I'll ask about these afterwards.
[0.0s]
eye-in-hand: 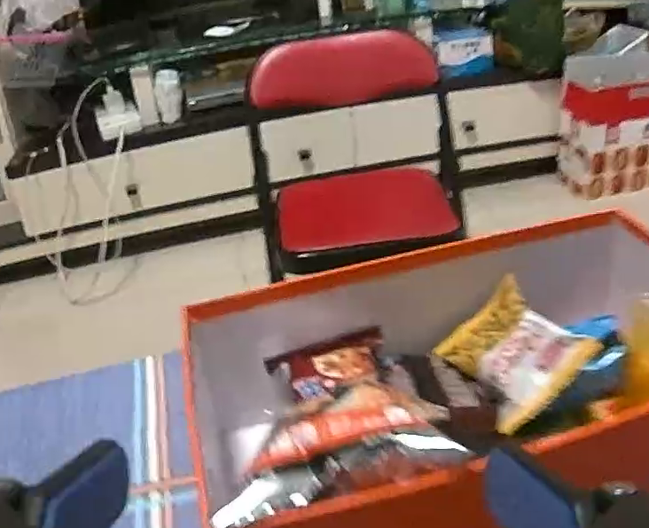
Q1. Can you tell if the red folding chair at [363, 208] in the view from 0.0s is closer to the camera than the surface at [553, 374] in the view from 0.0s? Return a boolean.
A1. False

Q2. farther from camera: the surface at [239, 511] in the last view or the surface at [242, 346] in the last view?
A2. The surface at [242, 346] in the last view.

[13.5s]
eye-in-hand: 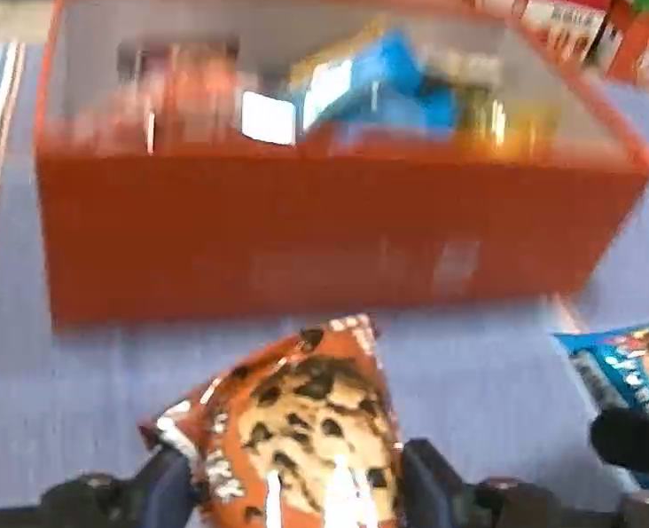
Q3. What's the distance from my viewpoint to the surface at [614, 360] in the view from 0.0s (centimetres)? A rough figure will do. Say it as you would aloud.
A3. Thirty-four centimetres.

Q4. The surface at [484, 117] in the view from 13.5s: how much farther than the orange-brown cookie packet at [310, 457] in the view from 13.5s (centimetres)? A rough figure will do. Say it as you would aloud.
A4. Twenty centimetres.

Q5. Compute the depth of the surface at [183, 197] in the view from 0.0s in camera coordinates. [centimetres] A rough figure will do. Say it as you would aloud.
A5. One hundred fifty-one centimetres.

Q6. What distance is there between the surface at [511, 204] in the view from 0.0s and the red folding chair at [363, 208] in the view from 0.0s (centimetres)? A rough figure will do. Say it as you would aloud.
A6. Sixty-seven centimetres.

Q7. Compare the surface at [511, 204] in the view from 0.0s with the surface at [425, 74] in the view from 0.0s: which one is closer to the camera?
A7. The surface at [425, 74] in the view from 0.0s.

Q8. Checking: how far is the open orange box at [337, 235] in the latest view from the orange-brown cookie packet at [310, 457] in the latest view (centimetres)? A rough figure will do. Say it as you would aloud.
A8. Fifteen centimetres.

